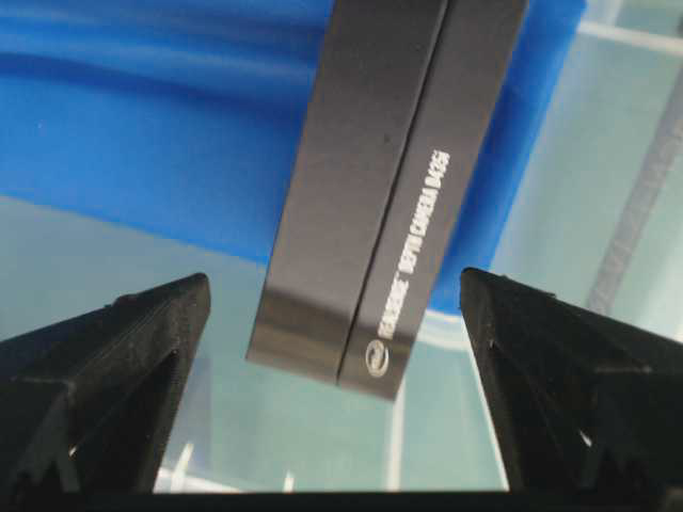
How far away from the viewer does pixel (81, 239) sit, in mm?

320 mm.

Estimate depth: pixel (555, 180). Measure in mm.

263 mm.

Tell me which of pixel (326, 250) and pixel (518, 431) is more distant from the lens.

Pixel (326, 250).

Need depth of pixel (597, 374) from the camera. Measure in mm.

91 mm.

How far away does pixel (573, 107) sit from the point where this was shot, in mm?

261 mm.

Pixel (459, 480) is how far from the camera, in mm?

233 mm.

